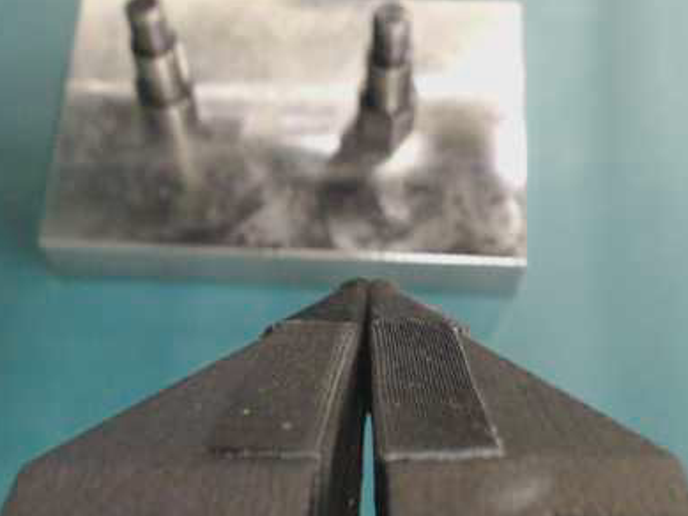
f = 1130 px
[request] What's the z-distance of the spot at pixel column 664, row 75 from the camera?
[reply] 401 mm
[request] what depth is the spot at pixel column 365, row 91 at
[reply] 345 mm
[request] Depth reading at the spot at pixel column 685, row 204?
[reply] 378 mm
[request] For this image, determine the depth of the spot at pixel column 138, row 389.
[reply] 352 mm
[request] Please give distance of the spot at pixel column 664, row 75 from the spot at pixel column 363, row 60.
[reply] 111 mm
[request] How far away from the viewer does the spot at pixel column 363, row 60 sit?
[reply] 376 mm
[request] Please report the distance between the lens and the spot at pixel column 531, row 122.
[reply] 392 mm
[request] Checking: how far is the spot at pixel column 236, row 189 from my camera right now?
[reply] 356 mm
